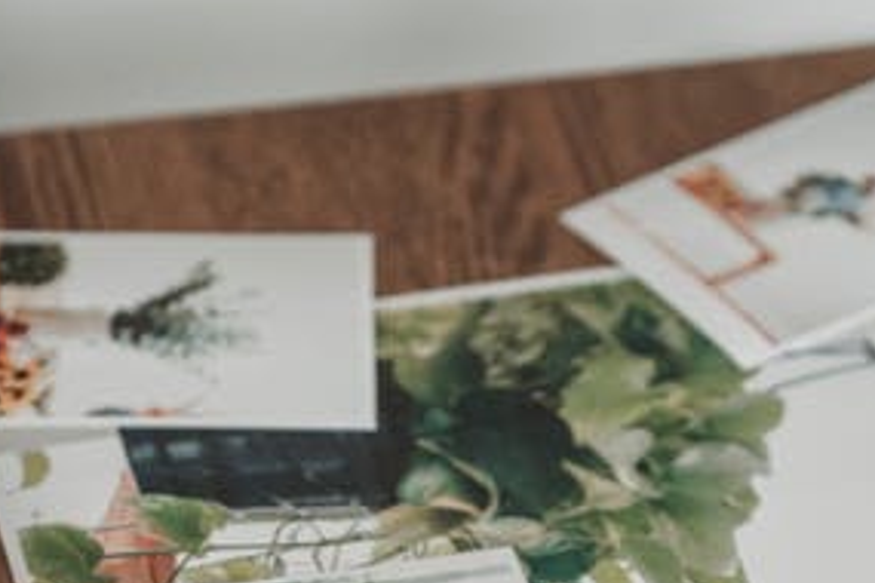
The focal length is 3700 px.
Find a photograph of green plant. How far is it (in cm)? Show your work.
Pixel: (446, 464)
Edge pixels: (4, 520), (778, 421)
Span in the image = sqrt((778 - 4)**2 + (520 - 421)**2) = 780 px
Physical span ~ 22.5 cm
Distance from the camera = focal length * physical span / span in the image = 3700 * 22.5 / 780 = 106.7 cm
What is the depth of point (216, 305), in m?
1.125
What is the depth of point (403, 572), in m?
1.030
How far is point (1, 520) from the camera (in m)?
1.059
